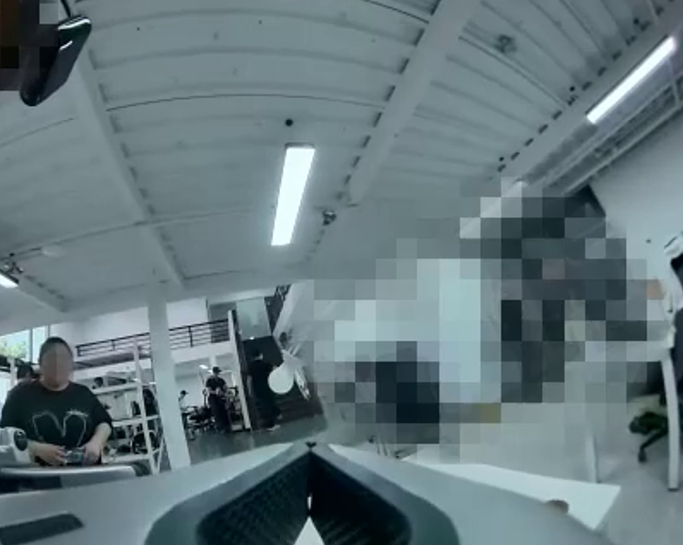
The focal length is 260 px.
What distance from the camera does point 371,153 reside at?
2332 millimetres

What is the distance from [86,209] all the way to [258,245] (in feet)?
6.630

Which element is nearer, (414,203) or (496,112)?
(496,112)

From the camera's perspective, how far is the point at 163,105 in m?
1.412

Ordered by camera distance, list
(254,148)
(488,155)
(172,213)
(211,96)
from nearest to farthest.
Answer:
(211,96)
(254,148)
(172,213)
(488,155)

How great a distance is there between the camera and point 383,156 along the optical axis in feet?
7.449

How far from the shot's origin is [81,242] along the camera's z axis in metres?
2.044

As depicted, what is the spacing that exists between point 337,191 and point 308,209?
1.320 feet

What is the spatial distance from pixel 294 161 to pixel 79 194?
190.6cm

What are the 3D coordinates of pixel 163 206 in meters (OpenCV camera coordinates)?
(-1.681, -0.702, 2.186)

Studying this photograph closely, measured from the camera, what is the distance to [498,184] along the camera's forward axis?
10.621ft

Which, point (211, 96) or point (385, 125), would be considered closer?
point (211, 96)

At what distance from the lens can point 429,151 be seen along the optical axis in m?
2.629

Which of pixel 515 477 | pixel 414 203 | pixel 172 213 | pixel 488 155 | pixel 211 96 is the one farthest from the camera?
pixel 414 203

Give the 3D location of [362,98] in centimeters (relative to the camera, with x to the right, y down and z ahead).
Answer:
(18.8, -135.3, 190.1)

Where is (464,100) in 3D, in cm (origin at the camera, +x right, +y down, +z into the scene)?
(109.4, -154.4, 208.9)

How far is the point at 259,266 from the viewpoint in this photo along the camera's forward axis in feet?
12.664

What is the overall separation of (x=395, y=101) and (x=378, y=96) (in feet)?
0.447

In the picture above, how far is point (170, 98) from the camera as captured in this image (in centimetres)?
139.3

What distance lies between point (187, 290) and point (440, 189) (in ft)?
12.218

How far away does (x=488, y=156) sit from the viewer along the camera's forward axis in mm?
2863

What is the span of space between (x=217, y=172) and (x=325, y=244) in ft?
5.858

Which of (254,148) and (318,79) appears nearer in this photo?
(318,79)
